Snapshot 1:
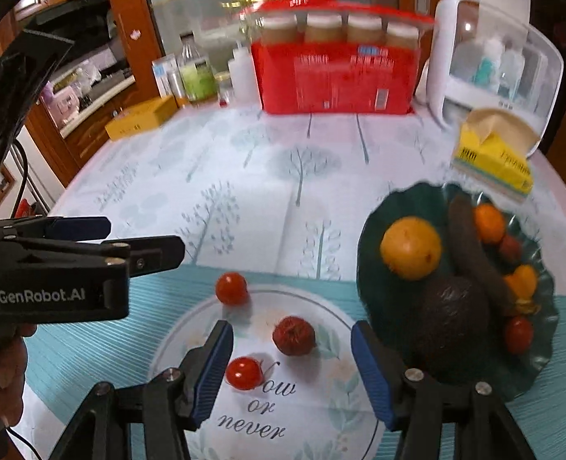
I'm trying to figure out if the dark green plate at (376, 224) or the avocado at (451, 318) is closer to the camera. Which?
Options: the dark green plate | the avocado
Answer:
the avocado
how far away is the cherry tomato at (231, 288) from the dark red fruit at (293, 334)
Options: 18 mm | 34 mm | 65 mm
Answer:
65 mm
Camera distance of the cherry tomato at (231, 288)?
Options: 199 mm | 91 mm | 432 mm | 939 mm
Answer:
199 mm
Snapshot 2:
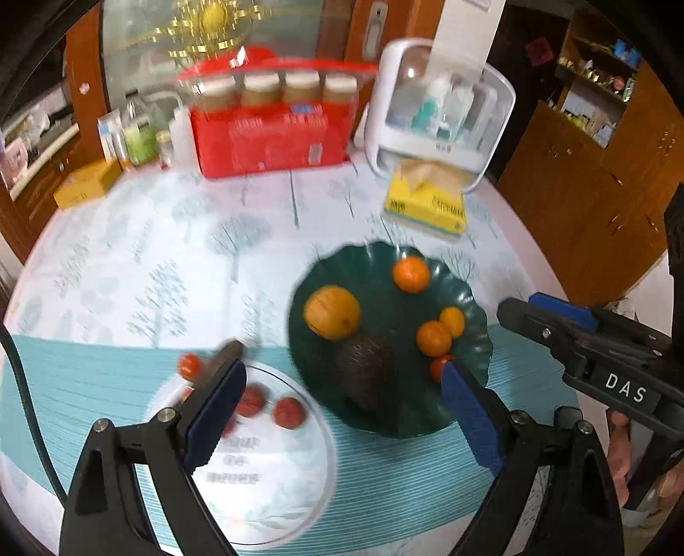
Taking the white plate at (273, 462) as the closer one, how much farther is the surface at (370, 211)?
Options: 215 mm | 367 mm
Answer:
215 mm
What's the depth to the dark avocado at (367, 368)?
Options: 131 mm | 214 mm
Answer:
214 mm
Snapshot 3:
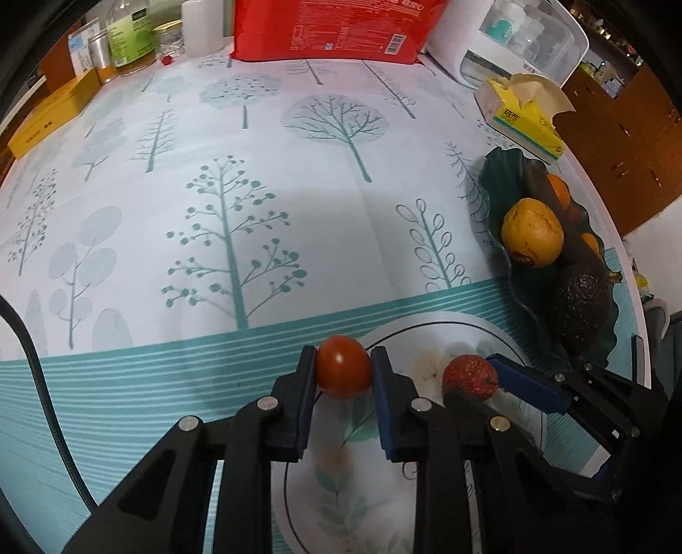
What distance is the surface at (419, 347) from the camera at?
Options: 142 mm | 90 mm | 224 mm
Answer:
142 mm
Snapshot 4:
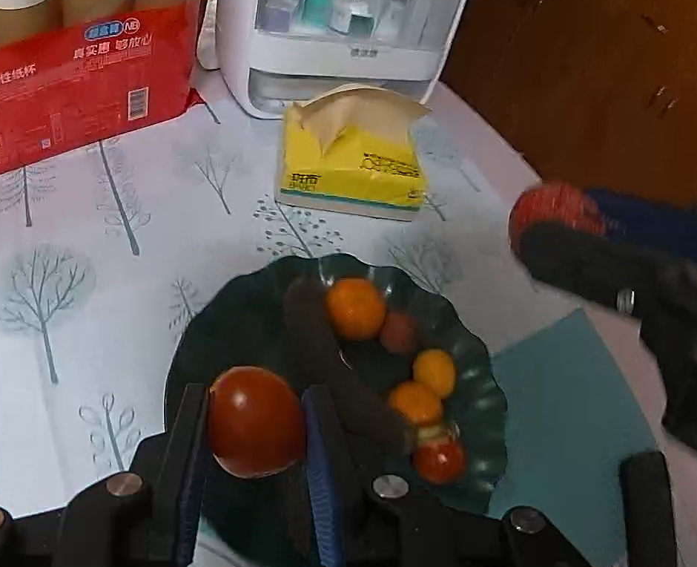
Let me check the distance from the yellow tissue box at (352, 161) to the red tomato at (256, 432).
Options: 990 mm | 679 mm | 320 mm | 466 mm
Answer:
320 mm
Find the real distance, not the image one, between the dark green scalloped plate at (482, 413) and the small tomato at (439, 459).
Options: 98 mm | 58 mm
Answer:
58 mm
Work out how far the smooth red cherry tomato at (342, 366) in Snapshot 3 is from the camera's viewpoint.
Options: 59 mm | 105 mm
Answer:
105 mm
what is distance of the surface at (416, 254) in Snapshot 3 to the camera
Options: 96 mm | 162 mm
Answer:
162 mm
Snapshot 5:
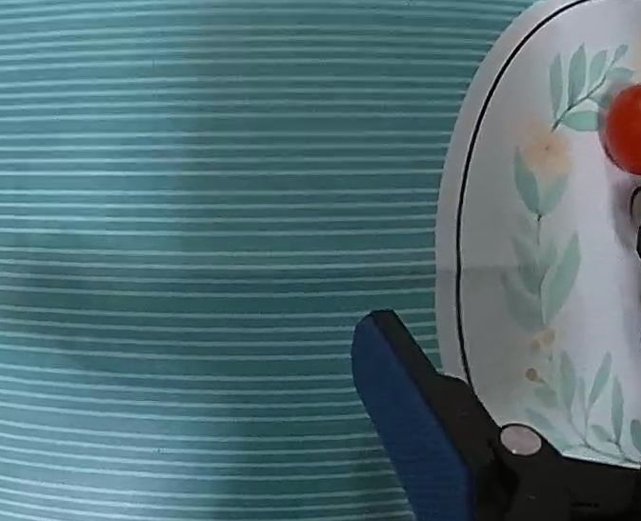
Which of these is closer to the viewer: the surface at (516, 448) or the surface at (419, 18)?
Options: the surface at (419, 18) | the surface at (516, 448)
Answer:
the surface at (516, 448)
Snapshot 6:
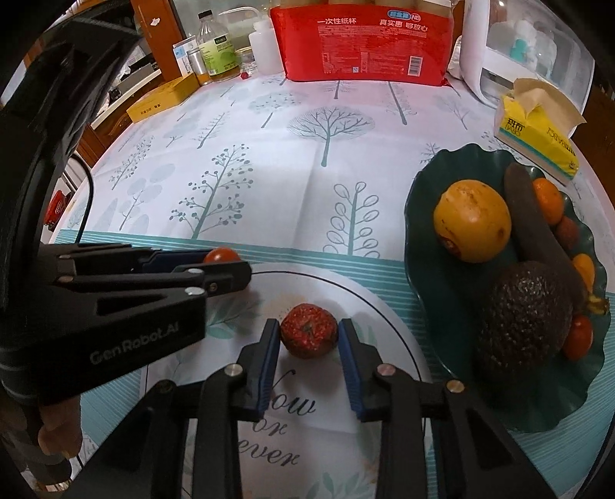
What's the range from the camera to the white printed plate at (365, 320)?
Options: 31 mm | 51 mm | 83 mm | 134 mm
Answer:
134 mm
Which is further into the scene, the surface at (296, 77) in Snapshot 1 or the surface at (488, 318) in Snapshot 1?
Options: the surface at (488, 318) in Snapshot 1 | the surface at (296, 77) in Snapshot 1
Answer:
the surface at (296, 77) in Snapshot 1
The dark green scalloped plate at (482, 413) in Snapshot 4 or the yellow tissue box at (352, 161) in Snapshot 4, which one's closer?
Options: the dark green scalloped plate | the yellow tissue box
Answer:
the dark green scalloped plate
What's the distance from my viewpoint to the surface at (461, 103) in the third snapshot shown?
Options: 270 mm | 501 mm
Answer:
270 mm
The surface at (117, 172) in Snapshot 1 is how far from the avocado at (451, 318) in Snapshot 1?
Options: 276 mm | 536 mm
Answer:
536 mm
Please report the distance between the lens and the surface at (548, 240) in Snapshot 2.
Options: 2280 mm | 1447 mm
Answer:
1447 mm
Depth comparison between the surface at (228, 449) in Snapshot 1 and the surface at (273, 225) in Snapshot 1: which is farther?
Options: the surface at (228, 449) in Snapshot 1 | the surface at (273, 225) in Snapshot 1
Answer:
the surface at (273, 225) in Snapshot 1
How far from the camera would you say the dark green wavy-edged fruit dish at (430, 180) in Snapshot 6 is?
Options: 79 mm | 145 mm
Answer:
145 mm
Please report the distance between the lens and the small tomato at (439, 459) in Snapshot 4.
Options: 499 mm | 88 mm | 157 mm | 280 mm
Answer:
280 mm
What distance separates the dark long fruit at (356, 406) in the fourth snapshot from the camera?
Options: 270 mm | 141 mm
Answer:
270 mm
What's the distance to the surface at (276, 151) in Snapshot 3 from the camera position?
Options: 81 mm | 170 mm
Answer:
170 mm
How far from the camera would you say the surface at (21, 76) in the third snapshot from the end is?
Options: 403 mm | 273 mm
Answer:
273 mm
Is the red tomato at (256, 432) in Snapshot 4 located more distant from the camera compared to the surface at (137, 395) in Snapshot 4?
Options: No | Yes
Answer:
No
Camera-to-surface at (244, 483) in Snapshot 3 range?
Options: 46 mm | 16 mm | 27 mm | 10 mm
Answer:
46 mm
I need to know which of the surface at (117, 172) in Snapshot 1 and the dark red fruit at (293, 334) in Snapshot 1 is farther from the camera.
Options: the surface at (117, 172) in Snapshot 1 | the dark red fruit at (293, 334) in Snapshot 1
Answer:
the surface at (117, 172) in Snapshot 1
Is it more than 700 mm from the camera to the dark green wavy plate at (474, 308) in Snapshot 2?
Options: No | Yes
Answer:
No
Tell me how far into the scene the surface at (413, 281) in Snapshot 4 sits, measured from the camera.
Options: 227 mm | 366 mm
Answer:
366 mm
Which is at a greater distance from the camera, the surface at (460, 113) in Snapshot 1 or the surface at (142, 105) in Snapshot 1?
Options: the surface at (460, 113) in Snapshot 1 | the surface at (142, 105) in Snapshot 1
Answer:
the surface at (142, 105) in Snapshot 1
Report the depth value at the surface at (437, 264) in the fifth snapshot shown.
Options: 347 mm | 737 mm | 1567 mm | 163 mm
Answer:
163 mm
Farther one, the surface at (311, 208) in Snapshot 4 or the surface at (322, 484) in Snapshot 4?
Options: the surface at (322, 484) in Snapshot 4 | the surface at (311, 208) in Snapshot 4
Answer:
the surface at (311, 208) in Snapshot 4
